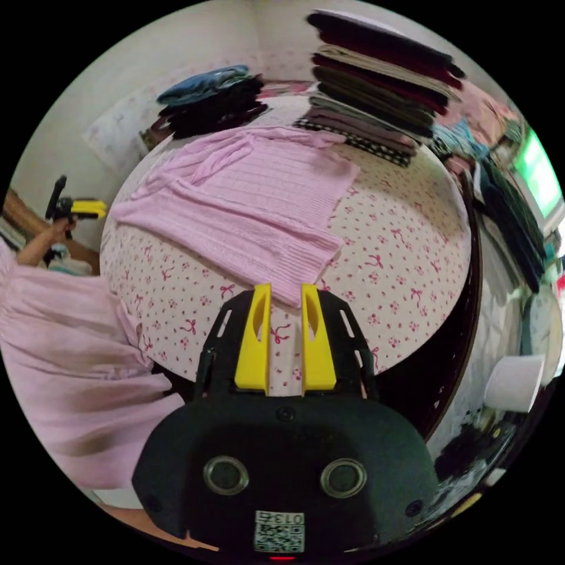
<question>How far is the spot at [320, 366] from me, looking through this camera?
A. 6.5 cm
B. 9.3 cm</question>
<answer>A.</answer>
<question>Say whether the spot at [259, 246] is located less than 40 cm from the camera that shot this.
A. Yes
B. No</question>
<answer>A.</answer>
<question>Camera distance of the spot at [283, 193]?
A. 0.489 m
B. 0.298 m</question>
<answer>B.</answer>
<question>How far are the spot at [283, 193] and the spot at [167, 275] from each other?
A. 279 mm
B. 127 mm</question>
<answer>A.</answer>
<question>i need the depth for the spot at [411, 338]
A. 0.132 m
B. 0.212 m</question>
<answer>B.</answer>
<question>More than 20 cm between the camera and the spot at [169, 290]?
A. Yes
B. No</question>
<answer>A.</answer>
